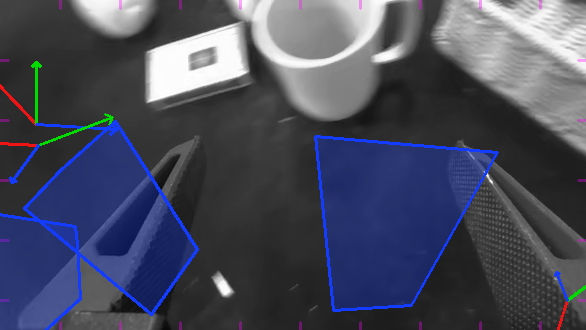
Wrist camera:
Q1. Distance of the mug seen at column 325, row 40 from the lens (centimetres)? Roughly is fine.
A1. 27 centimeters.

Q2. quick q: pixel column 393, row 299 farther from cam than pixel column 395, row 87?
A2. Nope.

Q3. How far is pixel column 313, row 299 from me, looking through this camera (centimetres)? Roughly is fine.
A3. 25 centimeters.

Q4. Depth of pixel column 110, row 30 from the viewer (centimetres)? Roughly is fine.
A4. 36 centimeters.

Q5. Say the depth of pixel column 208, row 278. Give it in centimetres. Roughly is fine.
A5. 27 centimeters.

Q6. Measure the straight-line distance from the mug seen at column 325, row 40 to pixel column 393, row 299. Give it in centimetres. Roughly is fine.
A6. 21 centimeters.

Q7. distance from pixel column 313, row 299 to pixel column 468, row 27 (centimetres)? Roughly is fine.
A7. 23 centimeters.

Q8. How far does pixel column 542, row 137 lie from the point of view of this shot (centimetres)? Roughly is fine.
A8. 25 centimeters.

